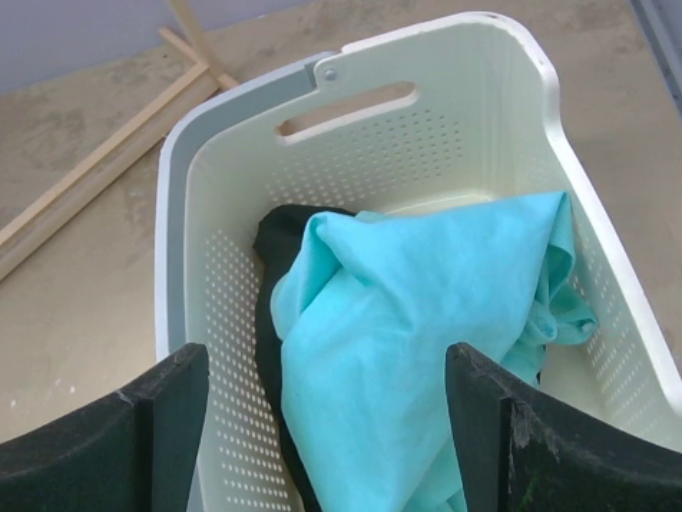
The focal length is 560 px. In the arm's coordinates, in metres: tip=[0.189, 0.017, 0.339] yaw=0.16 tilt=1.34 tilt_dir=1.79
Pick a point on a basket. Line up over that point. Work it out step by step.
Basket: pixel (472, 135)
Spot straight below the gripper: (426, 467)
Gap right in the picture ~ 0.054 m
Gap up in the picture ~ 0.262 m
Picture right, in the arm's axes = (cos(yaw), sin(yaw)) = (cos(0.16), sin(0.16)) = (0.987, 0.159)
Picture up, in the arm's axes = (-sin(yaw), cos(yaw)) = (-0.159, 0.987)
Move = gap right * picture right + gap up * picture up = 0.054 * (0.987, 0.159) + 0.262 * (-0.159, 0.987) = (0.012, 0.267) m
Target = tip + move = (0.189, 0.017) + (0.012, 0.267) = (0.201, 0.284) m
Distance to move = sqrt(0.012**2 + 0.267**2) = 0.267 m
Lined up before the move (within 0.02 m)? 0.267 >= 0.02, so no
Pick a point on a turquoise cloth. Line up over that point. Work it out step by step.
Turquoise cloth: pixel (380, 290)
Spot straight below the gripper: (426, 467)
Gap right in the picture ~ -0.014 m
Gap up in the picture ~ 0.099 m
Picture right, in the arm's axes = (cos(yaw), sin(yaw)) = (cos(0.16), sin(0.16)) = (0.987, 0.159)
Picture up, in the arm's axes = (-sin(yaw), cos(yaw)) = (-0.159, 0.987)
Move = gap right * picture right + gap up * picture up = -0.014 * (0.987, 0.159) + 0.099 * (-0.159, 0.987) = (-0.030, 0.095) m
Target = tip + move = (0.189, 0.017) + (-0.030, 0.095) = (0.159, 0.112) m
Distance to move = sqrt((-0.030)**2 + 0.095**2) = 0.100 m
Lined up before the move (within 0.02 m)? 0.100 >= 0.02, so no
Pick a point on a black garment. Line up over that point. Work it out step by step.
Black garment: pixel (278, 243)
Spot straight below the gripper: (426, 467)
Gap right in the picture ~ -0.114 m
Gap up in the picture ~ 0.193 m
Picture right, in the arm's axes = (cos(yaw), sin(yaw)) = (cos(0.16), sin(0.16)) = (0.987, 0.159)
Picture up, in the arm's axes = (-sin(yaw), cos(yaw)) = (-0.159, 0.987)
Move = gap right * picture right + gap up * picture up = -0.114 * (0.987, 0.159) + 0.193 * (-0.159, 0.987) = (-0.143, 0.172) m
Target = tip + move = (0.189, 0.017) + (-0.143, 0.172) = (0.046, 0.189) m
Distance to move = sqrt((-0.143)**2 + 0.172**2) = 0.224 m
Lined up before the move (within 0.02 m)? 0.224 >= 0.02, so no
